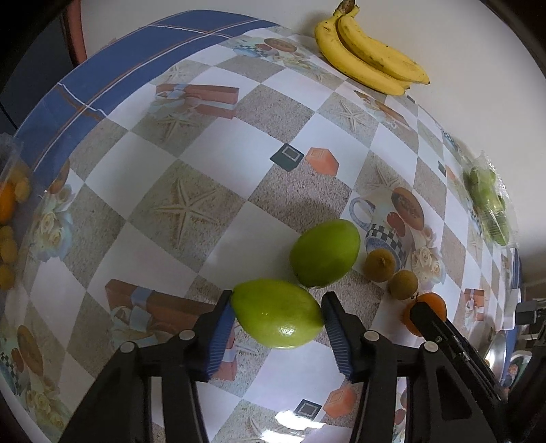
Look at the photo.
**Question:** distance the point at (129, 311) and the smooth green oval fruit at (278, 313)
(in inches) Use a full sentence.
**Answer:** The real-world distance between the point at (129, 311) and the smooth green oval fruit at (278, 313) is approximately 3.9 in.

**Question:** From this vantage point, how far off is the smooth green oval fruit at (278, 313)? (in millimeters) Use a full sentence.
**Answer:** The depth of the smooth green oval fruit at (278, 313) is 95 mm.

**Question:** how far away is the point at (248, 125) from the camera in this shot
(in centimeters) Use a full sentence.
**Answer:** The point at (248, 125) lies at roughly 16.1 cm from the camera.

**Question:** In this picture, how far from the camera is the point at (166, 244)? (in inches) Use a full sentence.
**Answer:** From where the picture was taken, the point at (166, 244) is about 4.9 in away.

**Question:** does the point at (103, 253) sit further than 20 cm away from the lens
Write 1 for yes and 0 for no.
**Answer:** 0

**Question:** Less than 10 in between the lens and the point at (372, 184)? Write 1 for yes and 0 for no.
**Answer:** 1

